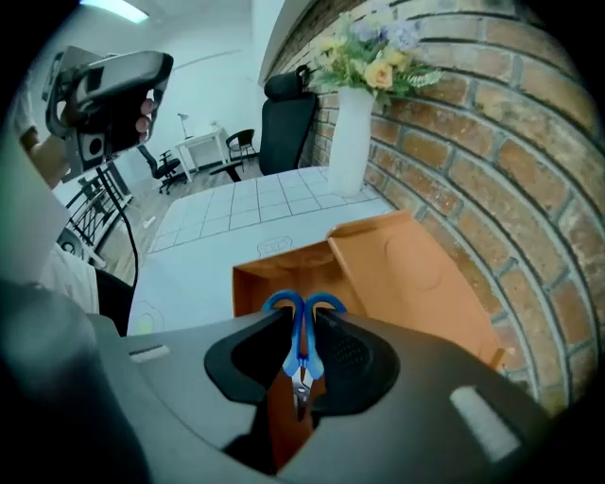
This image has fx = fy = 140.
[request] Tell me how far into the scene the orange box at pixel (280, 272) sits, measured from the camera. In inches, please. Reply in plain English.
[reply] In camera coordinates, the orange box at pixel (280, 272) has a depth of 7.8 in.
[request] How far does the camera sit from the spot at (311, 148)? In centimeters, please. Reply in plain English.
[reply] From the lens, the spot at (311, 148) is about 70.0 cm away.
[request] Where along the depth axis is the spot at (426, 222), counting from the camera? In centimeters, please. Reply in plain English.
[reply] The spot at (426, 222) lies at roughly 22.9 cm from the camera.
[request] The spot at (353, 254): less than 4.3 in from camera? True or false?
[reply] false
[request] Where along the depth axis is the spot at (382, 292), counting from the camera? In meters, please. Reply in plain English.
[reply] The spot at (382, 292) appears at a camera distance of 0.134 m.
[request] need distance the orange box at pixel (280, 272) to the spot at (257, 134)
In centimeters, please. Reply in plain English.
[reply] Taking depth into account, the orange box at pixel (280, 272) and the spot at (257, 134) are 313.9 cm apart.
